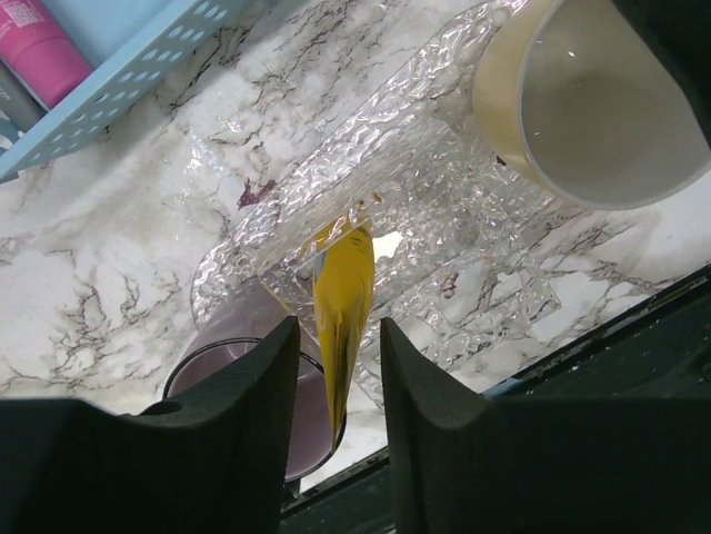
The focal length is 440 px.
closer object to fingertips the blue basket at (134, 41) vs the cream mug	The blue basket.
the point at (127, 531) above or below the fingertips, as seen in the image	Below.
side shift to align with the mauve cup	0.047 meters to the left.
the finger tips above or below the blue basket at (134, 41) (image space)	Below.
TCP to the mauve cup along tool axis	0.042 meters.
